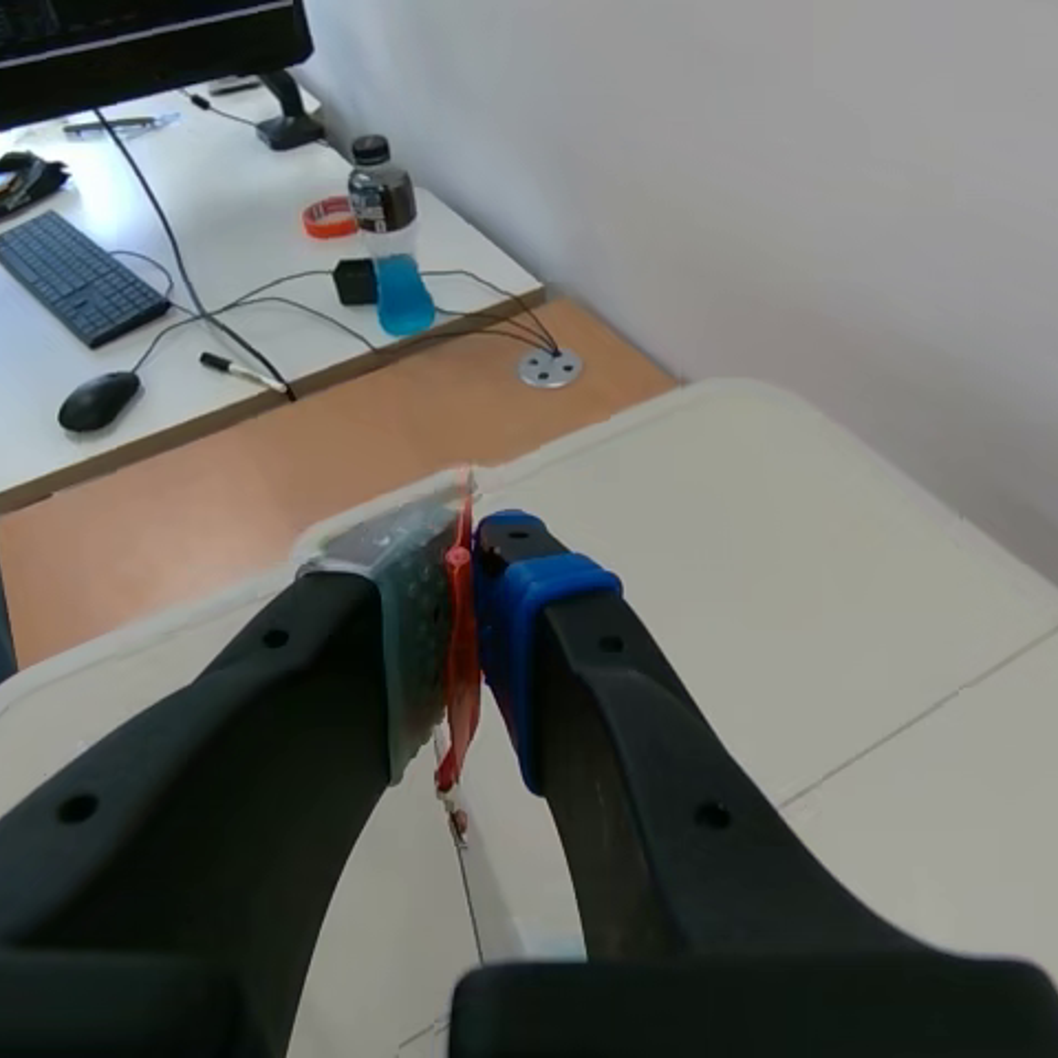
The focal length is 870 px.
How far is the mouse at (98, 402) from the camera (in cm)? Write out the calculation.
True size ≈ 9.6 cm
Edges: (59, 422), (140, 382)
Apparent size = √((140 − 59)² + (422 − 382)²) = 90 px
Depth = focal length × true size / apparent size = 870 × 9.6 / 90 = 92.8 cm
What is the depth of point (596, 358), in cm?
98.2
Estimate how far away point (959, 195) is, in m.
0.56
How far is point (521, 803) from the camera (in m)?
0.39
